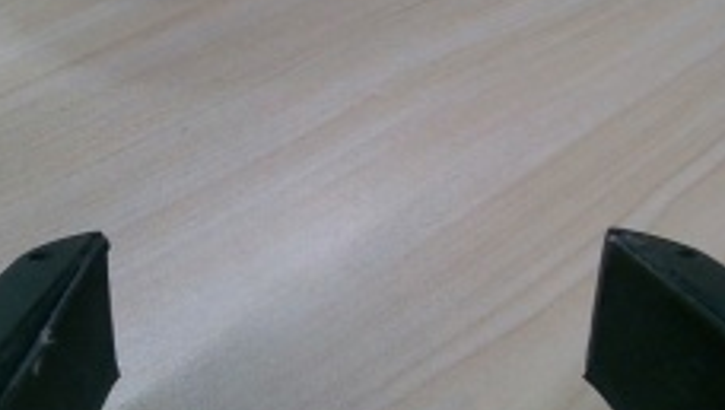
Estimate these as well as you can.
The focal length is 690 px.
which farther point 357,405 vs point 20,268	point 357,405
lens-to-point 224,11 distance (cm)	18.0
point 653,379 camera range (cm)	8.8
